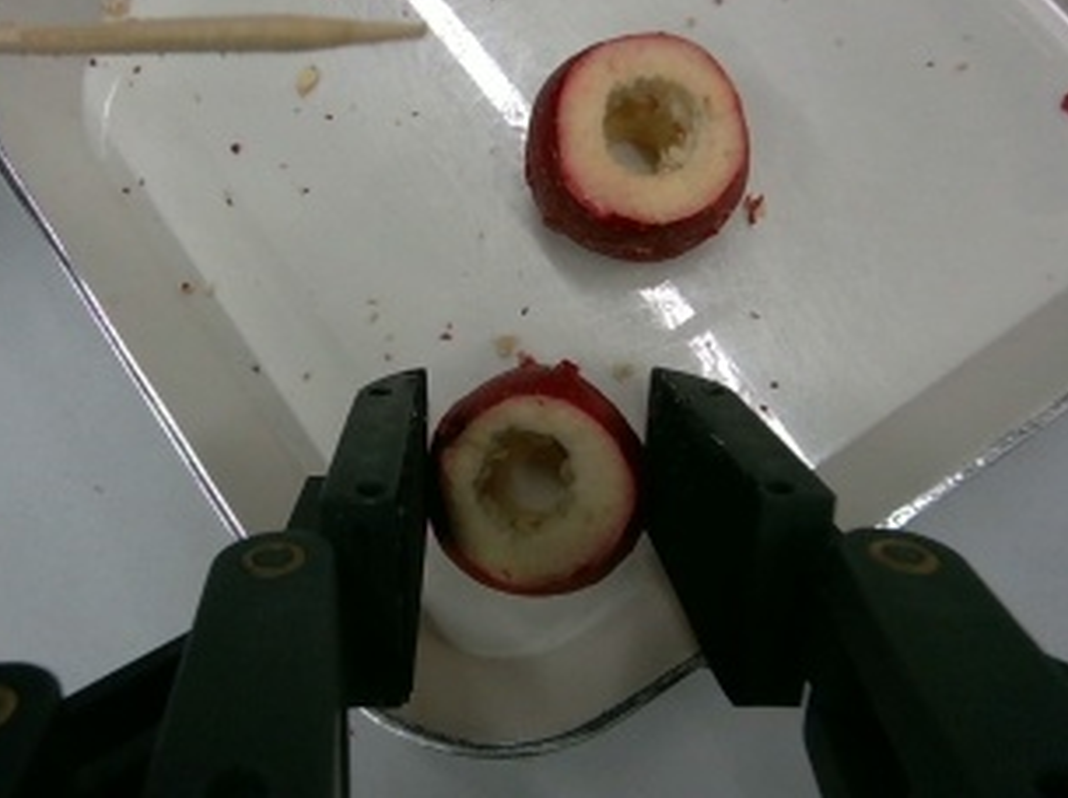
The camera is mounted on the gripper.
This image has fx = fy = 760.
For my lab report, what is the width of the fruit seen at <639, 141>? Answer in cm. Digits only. 2.9
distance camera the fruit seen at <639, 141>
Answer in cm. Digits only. 10.6
